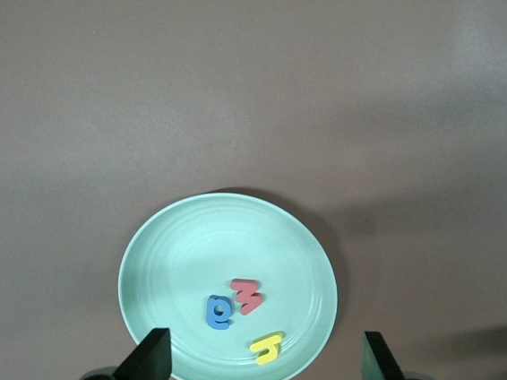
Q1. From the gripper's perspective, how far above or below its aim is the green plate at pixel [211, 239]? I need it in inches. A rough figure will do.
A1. 1 up

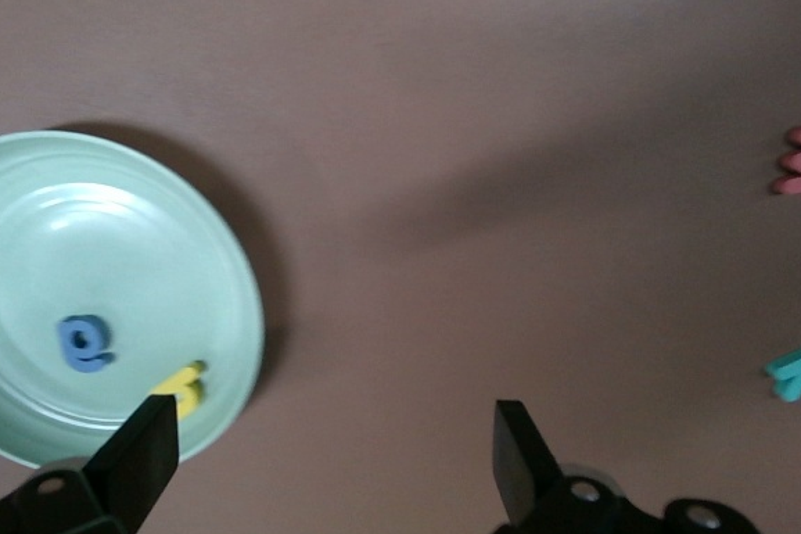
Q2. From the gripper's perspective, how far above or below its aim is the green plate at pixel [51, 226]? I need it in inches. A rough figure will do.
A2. 2 up

